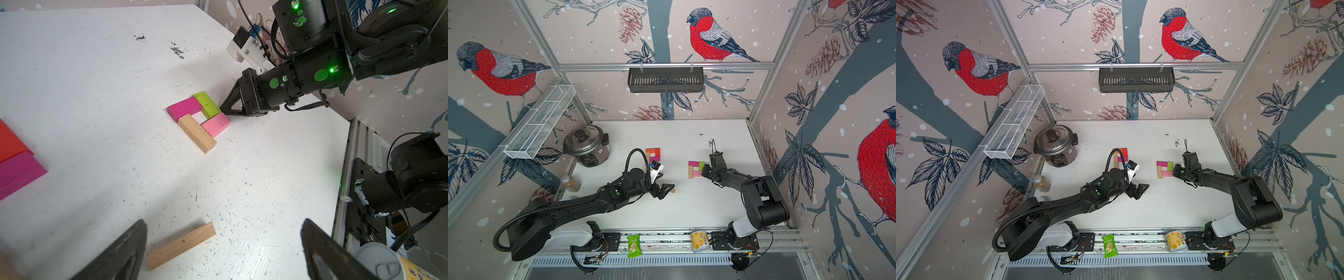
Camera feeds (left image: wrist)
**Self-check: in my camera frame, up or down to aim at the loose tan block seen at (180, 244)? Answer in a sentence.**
For the fingers to point right at the loose tan block seen at (180, 244), the wrist-cam view says move down.

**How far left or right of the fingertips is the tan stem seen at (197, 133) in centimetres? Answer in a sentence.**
Centering the tool tip on the tan stem seen at (197, 133) calls for a sideways translation of 4.4 cm left.

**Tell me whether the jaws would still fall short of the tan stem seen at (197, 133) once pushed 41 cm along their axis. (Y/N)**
N.

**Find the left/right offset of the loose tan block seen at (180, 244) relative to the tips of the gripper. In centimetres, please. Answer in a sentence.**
The side-to-side move that centers the gripper on the loose tan block seen at (180, 244) is 4.7 cm left.

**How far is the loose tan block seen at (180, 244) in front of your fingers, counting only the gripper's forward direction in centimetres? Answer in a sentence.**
Moving straight along its axis, the tool tip reaches the level of the loose tan block seen at (180, 244) after 4.2 cm.

